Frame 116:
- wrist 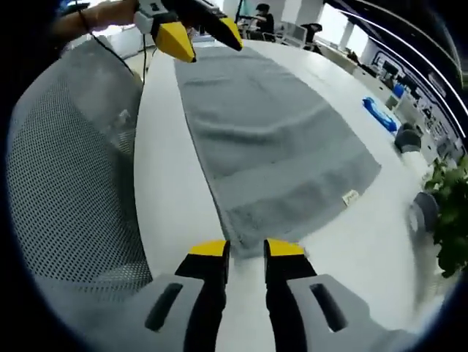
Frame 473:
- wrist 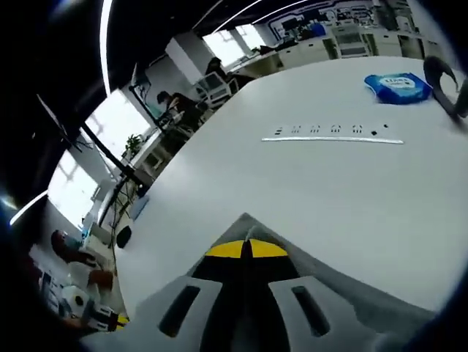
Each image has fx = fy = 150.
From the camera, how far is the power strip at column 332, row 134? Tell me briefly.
About 0.233 m from the camera.
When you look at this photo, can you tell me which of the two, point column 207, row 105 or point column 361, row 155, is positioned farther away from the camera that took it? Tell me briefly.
That would be point column 207, row 105.
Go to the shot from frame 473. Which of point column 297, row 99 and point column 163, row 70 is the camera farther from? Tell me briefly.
That would be point column 163, row 70.
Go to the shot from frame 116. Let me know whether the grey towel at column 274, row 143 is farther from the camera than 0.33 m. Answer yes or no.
no
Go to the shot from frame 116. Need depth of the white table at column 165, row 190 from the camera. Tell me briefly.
The camera is 0.161 m from the white table at column 165, row 190.
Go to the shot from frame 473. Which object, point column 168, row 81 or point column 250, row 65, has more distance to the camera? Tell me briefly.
Farther: point column 168, row 81
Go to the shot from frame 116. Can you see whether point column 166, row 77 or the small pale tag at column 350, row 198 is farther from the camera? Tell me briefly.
Point column 166, row 77 lies farther out.
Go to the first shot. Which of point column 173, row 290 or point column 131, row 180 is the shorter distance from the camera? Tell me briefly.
Point column 173, row 290.
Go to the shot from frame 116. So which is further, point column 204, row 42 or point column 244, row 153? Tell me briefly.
Point column 204, row 42 is deeper.
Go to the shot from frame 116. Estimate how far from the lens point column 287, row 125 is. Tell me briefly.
0.247 m or so.
